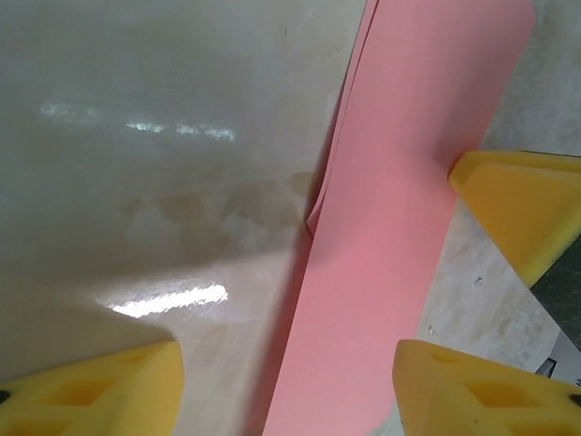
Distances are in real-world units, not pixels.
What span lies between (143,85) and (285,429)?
0.420 feet

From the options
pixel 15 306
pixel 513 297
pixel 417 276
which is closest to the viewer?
pixel 15 306

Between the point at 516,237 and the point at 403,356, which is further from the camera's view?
the point at 516,237

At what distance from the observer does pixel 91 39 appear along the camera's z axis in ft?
0.20

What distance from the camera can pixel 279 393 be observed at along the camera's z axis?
127 mm

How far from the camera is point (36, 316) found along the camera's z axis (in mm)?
67

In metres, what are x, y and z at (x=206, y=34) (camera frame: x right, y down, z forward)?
(-0.017, -0.036, 0.072)

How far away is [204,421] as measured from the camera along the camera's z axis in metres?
0.11

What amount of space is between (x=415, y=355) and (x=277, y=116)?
0.06 m

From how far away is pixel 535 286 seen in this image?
0.10 metres

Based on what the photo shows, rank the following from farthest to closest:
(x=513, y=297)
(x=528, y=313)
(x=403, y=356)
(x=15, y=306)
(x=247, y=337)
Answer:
1. (x=528, y=313)
2. (x=513, y=297)
3. (x=247, y=337)
4. (x=403, y=356)
5. (x=15, y=306)

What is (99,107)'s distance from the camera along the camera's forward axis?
6.4 centimetres

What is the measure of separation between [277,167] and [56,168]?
0.05 meters

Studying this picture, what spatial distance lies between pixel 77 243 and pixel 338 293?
8.8 centimetres

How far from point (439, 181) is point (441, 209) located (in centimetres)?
1.6

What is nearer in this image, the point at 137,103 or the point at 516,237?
the point at 137,103

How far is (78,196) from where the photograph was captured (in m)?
0.07

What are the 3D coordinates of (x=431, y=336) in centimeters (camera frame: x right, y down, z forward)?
(8.0, 6.7, 20.8)

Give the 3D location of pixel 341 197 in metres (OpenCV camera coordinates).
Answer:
(0.016, -0.006, 0.116)

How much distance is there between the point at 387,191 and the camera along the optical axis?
13.2 centimetres

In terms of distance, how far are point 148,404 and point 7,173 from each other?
5.0cm

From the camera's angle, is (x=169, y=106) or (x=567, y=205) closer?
(x=169, y=106)

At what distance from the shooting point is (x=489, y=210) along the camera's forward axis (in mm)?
125
